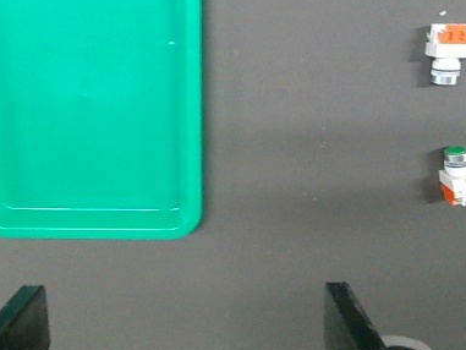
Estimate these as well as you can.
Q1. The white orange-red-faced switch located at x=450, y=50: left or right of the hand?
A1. right

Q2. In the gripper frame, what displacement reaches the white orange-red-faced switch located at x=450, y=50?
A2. right by 25.3 cm, up by 12.2 cm, forward by 34.0 cm

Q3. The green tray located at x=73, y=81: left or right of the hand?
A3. left

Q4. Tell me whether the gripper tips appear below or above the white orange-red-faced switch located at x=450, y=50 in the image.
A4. below

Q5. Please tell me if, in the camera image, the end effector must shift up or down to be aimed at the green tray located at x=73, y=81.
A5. up

